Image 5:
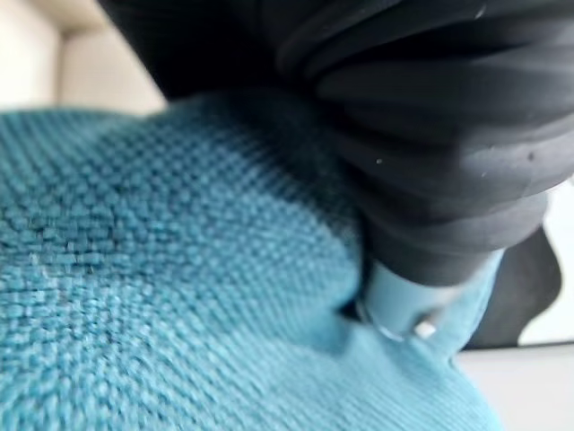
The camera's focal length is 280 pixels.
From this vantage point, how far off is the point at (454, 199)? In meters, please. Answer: around 0.067 metres
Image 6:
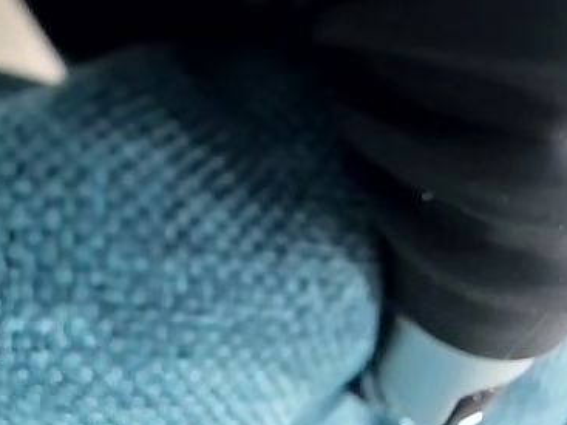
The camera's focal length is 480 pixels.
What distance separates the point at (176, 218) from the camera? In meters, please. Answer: around 0.071 metres
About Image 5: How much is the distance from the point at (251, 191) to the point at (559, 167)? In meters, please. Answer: around 0.073 metres
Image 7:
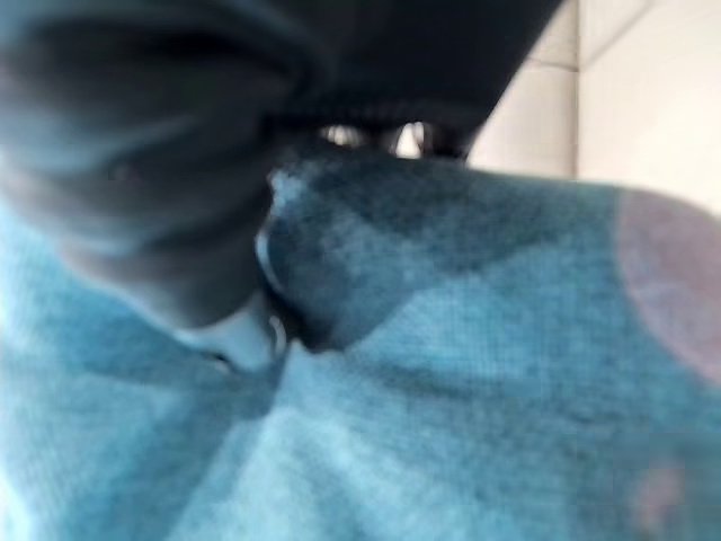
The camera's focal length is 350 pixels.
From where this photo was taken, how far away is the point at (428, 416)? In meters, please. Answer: around 0.084 metres
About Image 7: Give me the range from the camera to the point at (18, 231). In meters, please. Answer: around 0.088 metres
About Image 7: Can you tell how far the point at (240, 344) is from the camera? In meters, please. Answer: around 0.085 metres
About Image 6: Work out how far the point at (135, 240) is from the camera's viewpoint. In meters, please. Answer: around 0.069 metres
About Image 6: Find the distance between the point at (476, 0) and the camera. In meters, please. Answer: around 0.058 metres
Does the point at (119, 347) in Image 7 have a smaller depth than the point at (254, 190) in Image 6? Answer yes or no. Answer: no
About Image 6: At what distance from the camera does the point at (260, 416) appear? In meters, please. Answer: around 0.075 metres
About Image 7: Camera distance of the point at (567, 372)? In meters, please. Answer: around 0.082 metres
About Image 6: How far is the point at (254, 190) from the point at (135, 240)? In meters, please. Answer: around 0.019 metres
